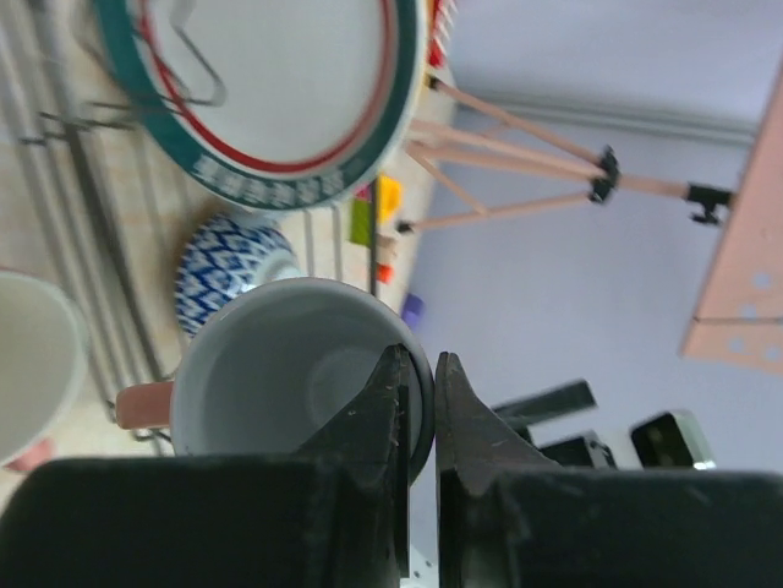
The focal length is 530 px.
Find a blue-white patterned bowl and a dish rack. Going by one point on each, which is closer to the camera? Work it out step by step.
Blue-white patterned bowl: pixel (239, 256), depth ≈ 39.2 cm
Dish rack: pixel (120, 205), depth ≈ 35.3 cm
Depths: 35.3 < 39.2
Answer: dish rack
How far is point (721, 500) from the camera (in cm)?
3.2
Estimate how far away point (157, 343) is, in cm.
41.0
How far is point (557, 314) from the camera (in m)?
0.941
